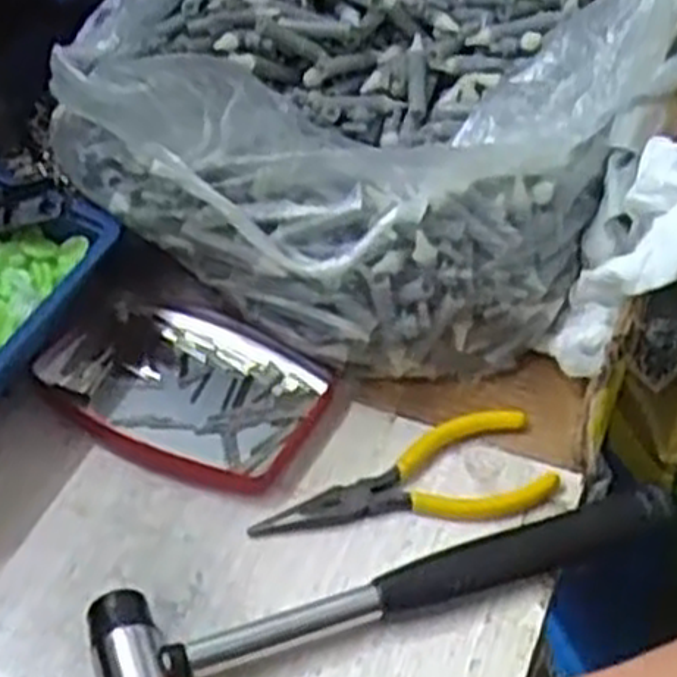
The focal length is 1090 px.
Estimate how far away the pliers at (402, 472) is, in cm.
45.3
